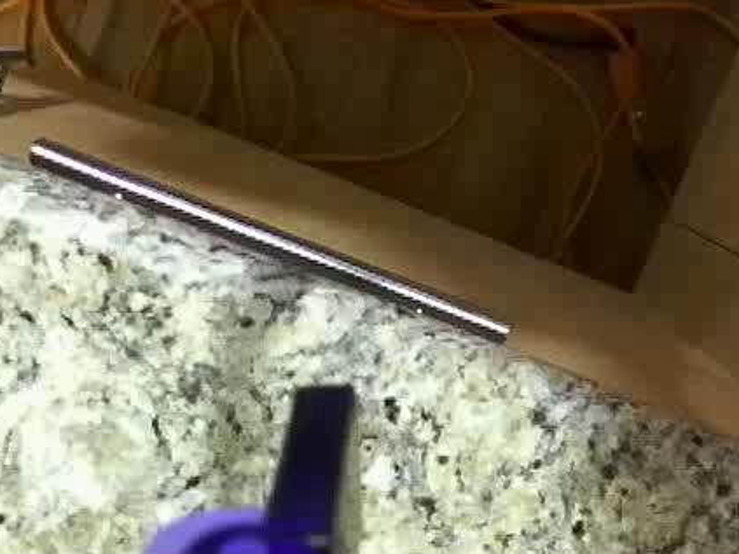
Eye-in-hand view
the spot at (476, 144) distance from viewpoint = 132.8 centimetres
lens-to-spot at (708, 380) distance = 86.5 centimetres
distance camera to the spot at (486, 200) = 133.6 centimetres
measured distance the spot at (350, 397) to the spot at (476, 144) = 119.4 centimetres
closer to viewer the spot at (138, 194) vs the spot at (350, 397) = The spot at (350, 397)
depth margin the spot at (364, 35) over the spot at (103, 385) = 86.6 centimetres
